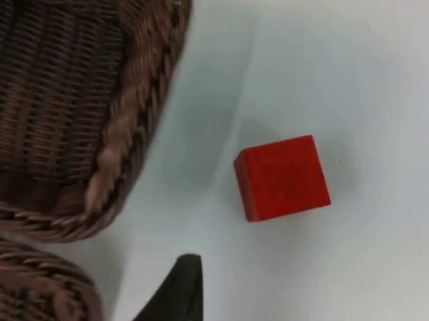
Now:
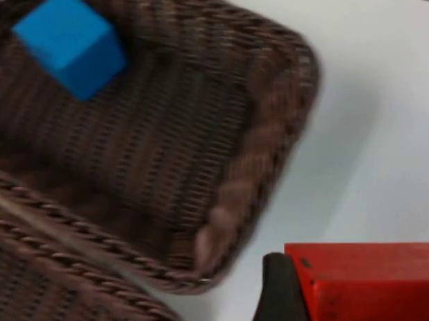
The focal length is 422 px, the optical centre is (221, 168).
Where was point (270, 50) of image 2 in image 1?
out of view
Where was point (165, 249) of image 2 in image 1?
[51, 201]
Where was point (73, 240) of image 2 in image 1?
out of view
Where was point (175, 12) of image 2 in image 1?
out of view
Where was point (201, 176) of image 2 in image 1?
[85, 122]
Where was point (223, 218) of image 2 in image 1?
[110, 156]
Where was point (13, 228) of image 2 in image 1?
out of view
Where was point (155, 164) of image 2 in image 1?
[30, 117]
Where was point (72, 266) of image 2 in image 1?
out of view
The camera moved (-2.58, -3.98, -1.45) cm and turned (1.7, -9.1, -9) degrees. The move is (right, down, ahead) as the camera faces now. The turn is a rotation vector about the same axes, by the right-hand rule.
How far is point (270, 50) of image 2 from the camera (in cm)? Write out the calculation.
Match in image 1: out of view, so can't triangulate
Depth: about 29.3 cm
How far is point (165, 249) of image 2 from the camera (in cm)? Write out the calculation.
Match in image 1: (51, 201)
Lens distortion: small
Corrected for the turn = (51, 201) rotated by (-1.7, 9.1, 9) degrees = (121, 191)
Parallax in y = 191 - 249 = -58 px
Pixels from centre = 191 - 168 = 23 px
Depth = (focal length * move down - pixels from centre * move ahead) / parallax = (422 * (-3.98) - 23 * (-1.45)) / (-58) = (-1679.56 - (-33.35)) / (-58) = -1646.21 / (-58) = 28.4 cm
